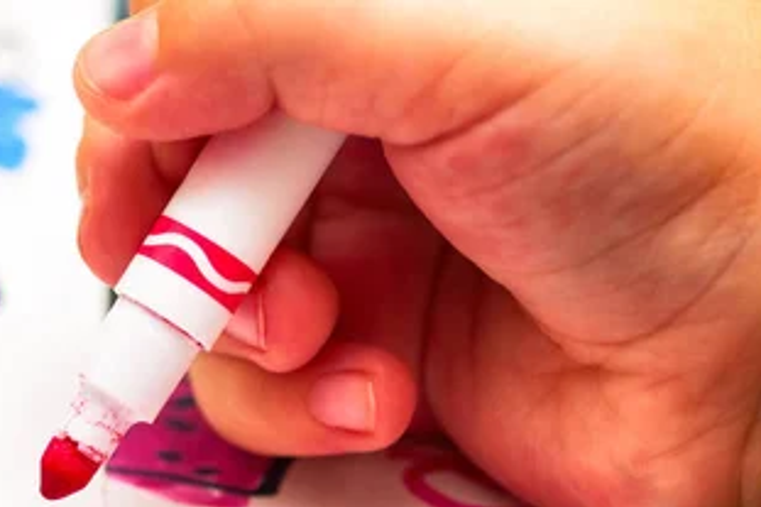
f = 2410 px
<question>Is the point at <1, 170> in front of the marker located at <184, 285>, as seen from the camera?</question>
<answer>no</answer>
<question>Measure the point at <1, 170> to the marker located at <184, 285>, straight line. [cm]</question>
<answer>8.4 cm</answer>
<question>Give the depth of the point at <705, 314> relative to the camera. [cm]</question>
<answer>27.3 cm</answer>
